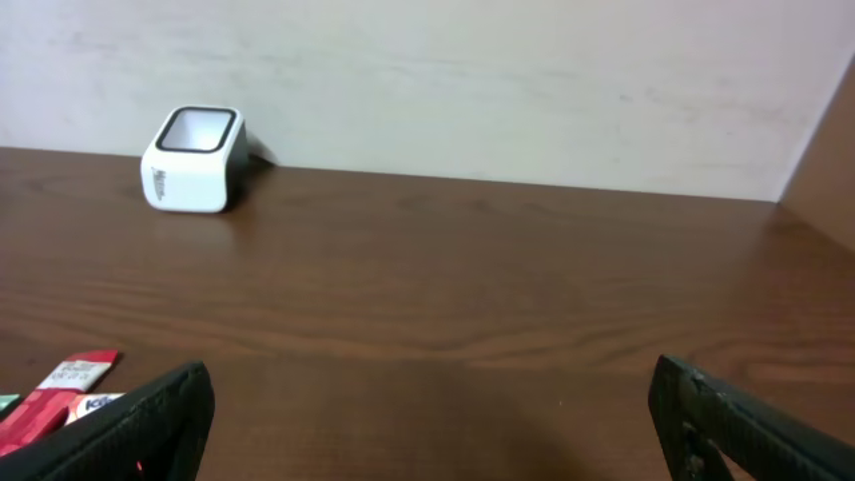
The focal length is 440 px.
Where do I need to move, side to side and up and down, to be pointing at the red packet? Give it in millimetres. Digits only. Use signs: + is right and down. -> [-224, 125]
